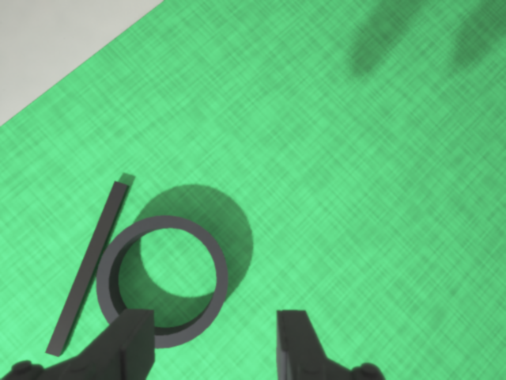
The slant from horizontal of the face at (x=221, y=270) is 0°.
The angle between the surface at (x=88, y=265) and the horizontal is 0°.
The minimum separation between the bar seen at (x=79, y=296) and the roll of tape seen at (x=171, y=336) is 7mm.
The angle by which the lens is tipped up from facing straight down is 10°.
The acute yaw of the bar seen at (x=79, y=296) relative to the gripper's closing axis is 72°.
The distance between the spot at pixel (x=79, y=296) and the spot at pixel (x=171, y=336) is 77mm.
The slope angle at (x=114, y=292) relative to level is 90°.
